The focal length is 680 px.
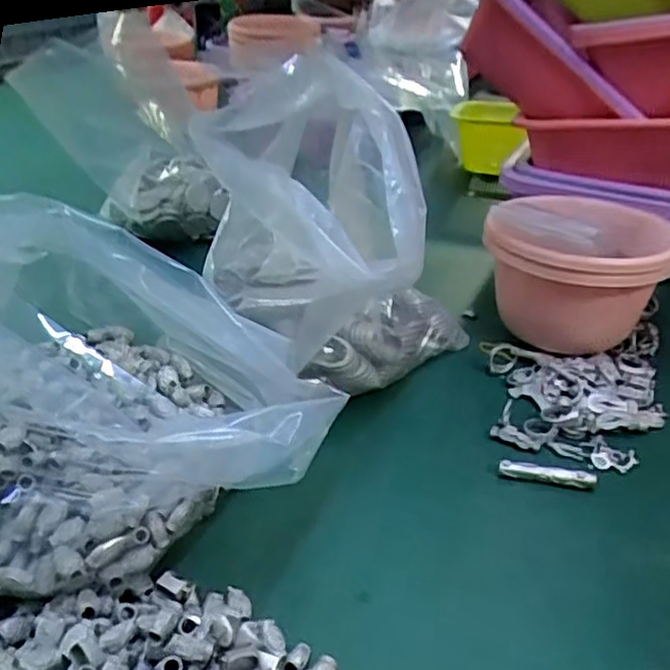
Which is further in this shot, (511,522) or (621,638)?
(511,522)

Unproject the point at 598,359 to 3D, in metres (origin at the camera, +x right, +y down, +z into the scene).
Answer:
(0.208, 0.019, 0.535)

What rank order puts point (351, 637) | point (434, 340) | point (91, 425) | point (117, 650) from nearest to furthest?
1. point (117, 650)
2. point (351, 637)
3. point (91, 425)
4. point (434, 340)

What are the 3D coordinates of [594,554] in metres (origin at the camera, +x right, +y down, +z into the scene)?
(0.149, 0.126, 0.389)

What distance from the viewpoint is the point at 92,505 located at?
14.14 inches

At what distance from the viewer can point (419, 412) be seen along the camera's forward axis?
1.683ft

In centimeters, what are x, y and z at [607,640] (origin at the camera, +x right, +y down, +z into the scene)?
(13.9, 15.6, 34.7)

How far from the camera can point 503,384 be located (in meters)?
0.530

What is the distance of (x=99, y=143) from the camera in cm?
70.4

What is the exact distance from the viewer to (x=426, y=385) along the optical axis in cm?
53.5

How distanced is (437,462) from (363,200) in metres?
0.185

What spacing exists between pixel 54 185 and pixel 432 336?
0.419 meters

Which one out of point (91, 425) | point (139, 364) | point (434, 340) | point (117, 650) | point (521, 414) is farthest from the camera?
point (434, 340)

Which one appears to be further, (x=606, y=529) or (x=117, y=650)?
(x=606, y=529)

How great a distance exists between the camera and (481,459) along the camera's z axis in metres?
0.466

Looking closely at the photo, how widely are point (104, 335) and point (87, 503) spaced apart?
0.469ft

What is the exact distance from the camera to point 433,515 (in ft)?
1.386

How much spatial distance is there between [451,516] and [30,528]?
0.794 feet

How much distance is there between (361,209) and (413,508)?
192 millimetres

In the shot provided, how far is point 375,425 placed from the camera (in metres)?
0.494

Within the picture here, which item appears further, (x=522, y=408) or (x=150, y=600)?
(x=522, y=408)

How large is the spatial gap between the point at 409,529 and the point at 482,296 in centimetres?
27.9

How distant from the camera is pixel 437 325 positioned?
0.545 m
